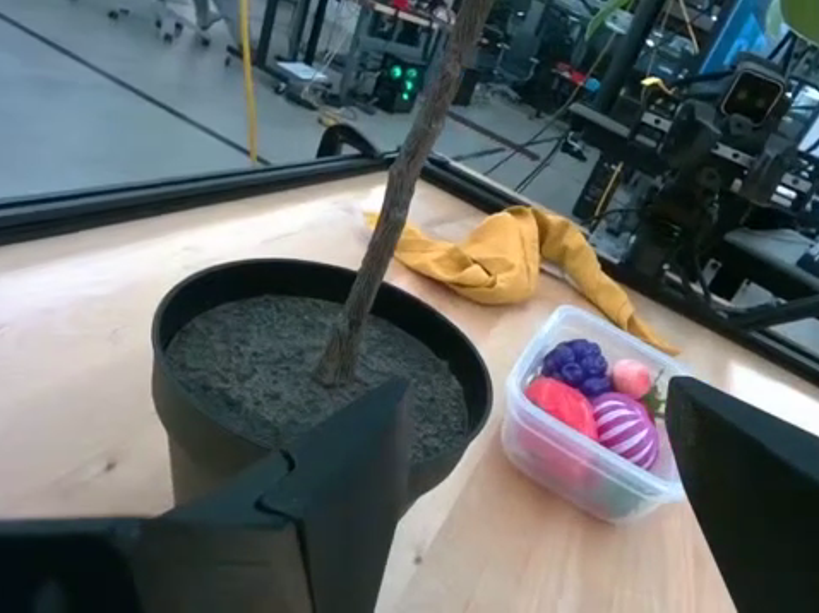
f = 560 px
Input: Estimate the sideways and vertical offset of the magenta striped ball at <624, 425> from the gripper's line of sight. A rough figure will do. Tell me briefly.
Output: 3 inches right and 5 inches down, then it's aligned.
Input: How far must the fingertips go to be at the yellow cloth at <487, 267>? A rough figure will do. Tell me briefly.
Output: approx 16 inches
Input: From the camera, how far is the magenta striped ball at <624, 425>? A rough figure will do. Tell me briefly.
Output: Its depth is about 13 inches.
